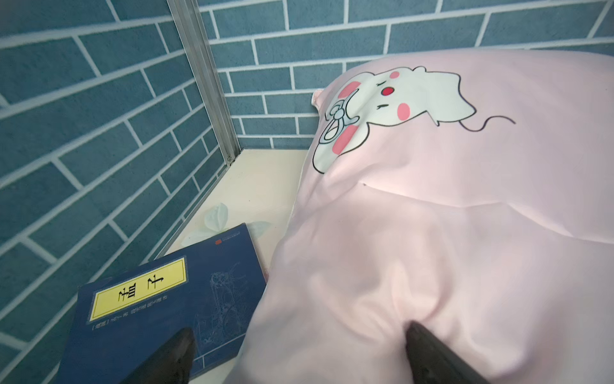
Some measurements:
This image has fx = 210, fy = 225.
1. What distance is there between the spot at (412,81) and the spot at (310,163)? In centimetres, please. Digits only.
10.2
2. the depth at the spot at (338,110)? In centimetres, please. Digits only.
20.8
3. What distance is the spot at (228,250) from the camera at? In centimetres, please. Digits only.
26.0
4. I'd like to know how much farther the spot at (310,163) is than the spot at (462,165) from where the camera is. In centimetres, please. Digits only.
7.9
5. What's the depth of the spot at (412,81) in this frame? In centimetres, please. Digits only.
17.1
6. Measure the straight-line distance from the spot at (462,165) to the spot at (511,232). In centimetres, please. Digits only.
3.8
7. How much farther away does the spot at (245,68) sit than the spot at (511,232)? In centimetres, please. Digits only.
30.3
